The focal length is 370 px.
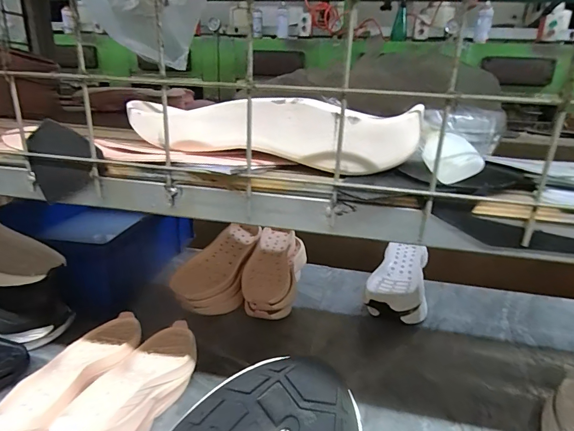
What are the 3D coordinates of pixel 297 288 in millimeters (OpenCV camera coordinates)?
(25, 176, 891)

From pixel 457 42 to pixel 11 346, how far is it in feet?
7.351

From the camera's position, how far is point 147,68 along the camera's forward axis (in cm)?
232.5

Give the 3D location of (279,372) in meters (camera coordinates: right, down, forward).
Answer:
(-0.005, 0.099, 0.234)

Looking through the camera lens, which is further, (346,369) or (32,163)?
(346,369)

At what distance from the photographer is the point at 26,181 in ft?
1.100

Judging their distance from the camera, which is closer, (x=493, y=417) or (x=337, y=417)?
(x=337, y=417)

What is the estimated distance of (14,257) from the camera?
633mm

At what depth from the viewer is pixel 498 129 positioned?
1.273 feet

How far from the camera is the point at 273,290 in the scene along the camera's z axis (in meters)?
0.747

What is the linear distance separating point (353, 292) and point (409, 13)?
5.292ft

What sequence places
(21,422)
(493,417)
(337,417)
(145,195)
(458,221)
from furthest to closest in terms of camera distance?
(493,417), (21,422), (145,195), (458,221), (337,417)

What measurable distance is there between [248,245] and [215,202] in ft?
1.896

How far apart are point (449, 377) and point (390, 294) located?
200mm

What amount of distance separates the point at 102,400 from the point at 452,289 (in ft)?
2.660

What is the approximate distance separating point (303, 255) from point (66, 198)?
0.656 meters

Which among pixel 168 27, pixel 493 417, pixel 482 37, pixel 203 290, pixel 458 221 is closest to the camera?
pixel 458 221

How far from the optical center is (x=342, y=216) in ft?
0.932

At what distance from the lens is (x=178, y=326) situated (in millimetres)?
661

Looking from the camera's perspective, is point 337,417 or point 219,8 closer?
point 337,417

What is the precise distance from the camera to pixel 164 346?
62.4cm

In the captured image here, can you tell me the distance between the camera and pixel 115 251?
70.2 cm

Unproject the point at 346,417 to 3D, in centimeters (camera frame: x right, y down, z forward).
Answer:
(3.5, 12.0, 21.9)
